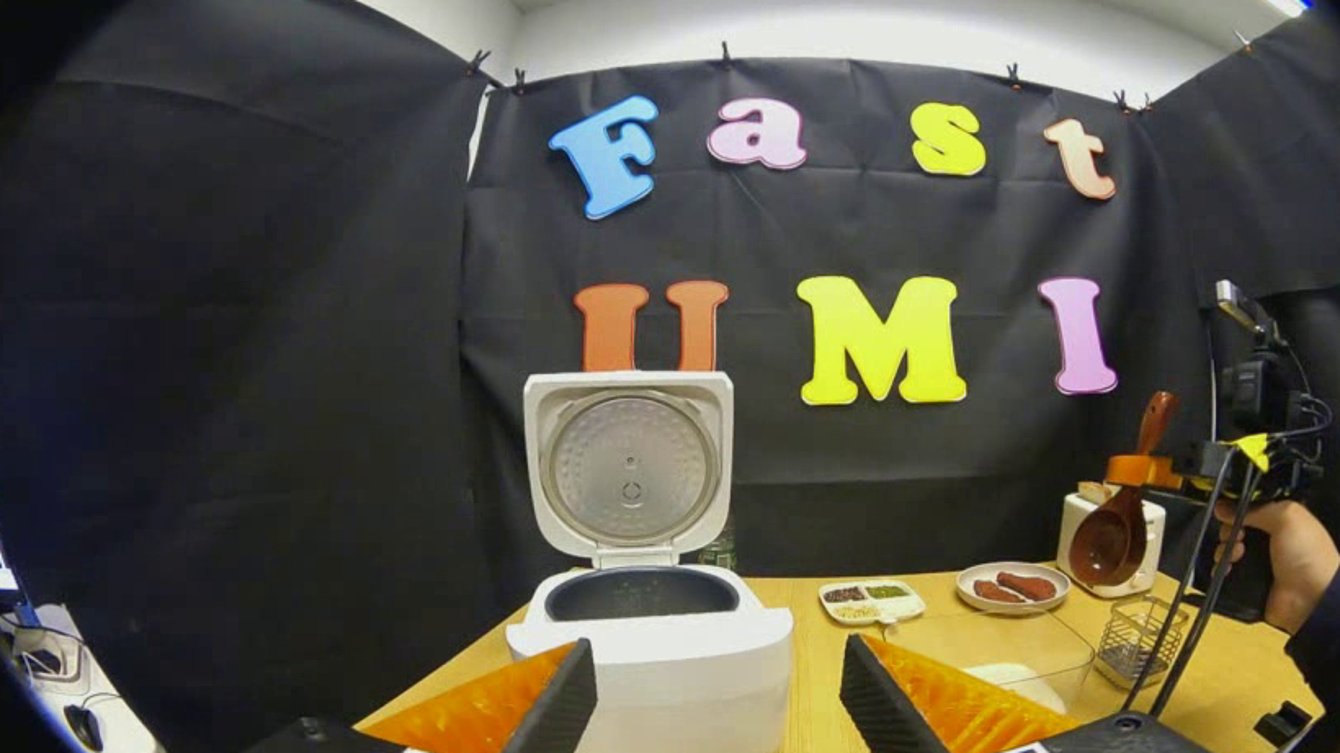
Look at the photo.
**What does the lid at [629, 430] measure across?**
About 22.2 cm, judging by the image.

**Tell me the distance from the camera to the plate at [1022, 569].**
I'd say 76.9 cm.

